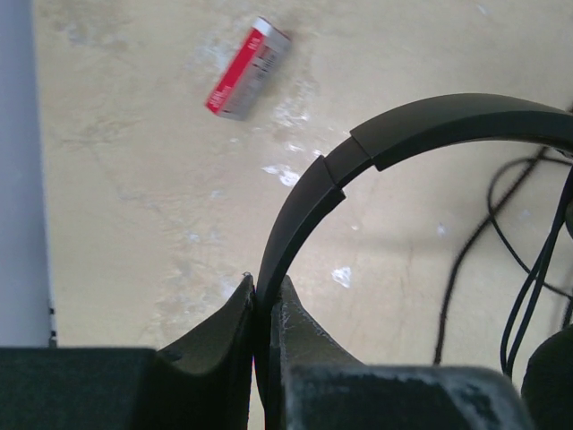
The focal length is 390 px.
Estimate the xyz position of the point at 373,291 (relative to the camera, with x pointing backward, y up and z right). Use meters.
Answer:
(-0.308, -0.061, 0.070)

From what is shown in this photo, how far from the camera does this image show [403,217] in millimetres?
291

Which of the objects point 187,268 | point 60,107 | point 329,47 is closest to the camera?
point 329,47

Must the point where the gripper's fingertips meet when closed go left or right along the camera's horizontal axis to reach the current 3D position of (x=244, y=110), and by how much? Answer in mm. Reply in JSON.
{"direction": "left", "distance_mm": 29}

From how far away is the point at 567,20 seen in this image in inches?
9.35

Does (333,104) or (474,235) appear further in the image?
(333,104)

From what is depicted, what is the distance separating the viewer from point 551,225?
255 millimetres

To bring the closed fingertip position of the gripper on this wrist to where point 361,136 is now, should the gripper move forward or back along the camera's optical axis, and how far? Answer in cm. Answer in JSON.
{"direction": "back", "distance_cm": 4.4}

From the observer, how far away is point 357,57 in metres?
0.287

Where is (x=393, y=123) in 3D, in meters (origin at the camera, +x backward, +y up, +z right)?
(-0.102, 0.024, 0.029)

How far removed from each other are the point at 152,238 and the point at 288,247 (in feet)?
1.014

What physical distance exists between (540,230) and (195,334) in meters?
0.258

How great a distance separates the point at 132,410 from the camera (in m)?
0.038

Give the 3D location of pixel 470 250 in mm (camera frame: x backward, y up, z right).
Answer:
(-277, -26, 134)

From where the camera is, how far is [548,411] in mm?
139

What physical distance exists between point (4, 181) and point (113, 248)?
5.99 inches

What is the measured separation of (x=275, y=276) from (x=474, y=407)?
0.079m

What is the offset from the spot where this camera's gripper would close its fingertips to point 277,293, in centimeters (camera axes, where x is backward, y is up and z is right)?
(2.9, 0.2, 0.3)

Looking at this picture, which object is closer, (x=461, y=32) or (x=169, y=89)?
(x=461, y=32)

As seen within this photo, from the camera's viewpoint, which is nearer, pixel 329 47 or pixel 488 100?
pixel 488 100

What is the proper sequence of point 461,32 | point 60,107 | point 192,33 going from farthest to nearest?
point 60,107, point 192,33, point 461,32

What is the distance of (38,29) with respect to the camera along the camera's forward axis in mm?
398

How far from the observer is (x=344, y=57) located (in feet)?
0.952

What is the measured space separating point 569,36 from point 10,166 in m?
0.527

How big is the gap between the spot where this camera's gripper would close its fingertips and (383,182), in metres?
0.173

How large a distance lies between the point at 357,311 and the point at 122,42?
325 mm

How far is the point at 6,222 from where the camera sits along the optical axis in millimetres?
434
